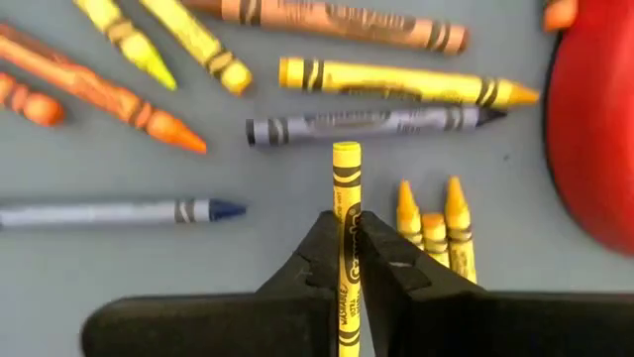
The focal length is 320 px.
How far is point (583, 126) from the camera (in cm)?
10.6
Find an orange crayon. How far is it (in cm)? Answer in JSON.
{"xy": [30, 103], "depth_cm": 9.6}
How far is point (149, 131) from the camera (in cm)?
10.2
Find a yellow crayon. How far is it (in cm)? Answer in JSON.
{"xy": [201, 44], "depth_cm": 9.7}
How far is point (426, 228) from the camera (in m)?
0.120
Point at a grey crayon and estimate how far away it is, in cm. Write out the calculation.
Pixel: (271, 132)
Opposite edges: (247, 133), (506, 113)
Apparent size = √((506 - 247)² + (133 - 113)²) = 260 px
True size ≈ 9.0 cm
Depth = focal length × true size / apparent size = 320 × 9.0 / 260 = 11.1 cm
